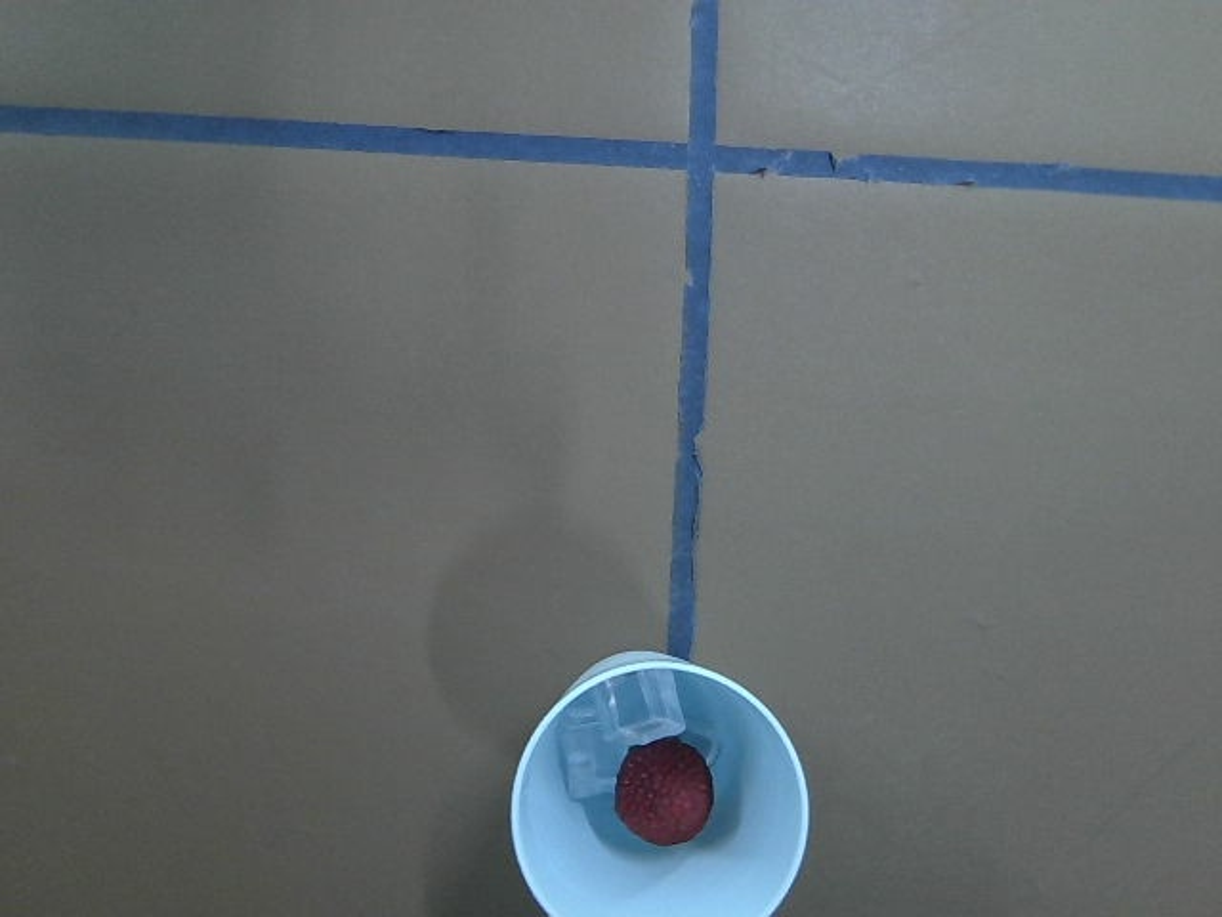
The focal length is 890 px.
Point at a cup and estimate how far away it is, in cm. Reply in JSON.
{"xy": [736, 877], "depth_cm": 25.5}
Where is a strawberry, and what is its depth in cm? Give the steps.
Pixel: (663, 784)
Edges: (664, 738), (664, 845)
Size in pixels = 845 - 738 = 107 px
Actual size: about 3.3 cm
Depth = focal length * actual size / size in pixels = 890 * 3.3 / 107 = 27.4 cm
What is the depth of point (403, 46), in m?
0.32
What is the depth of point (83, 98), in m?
0.32
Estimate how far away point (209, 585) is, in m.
0.31
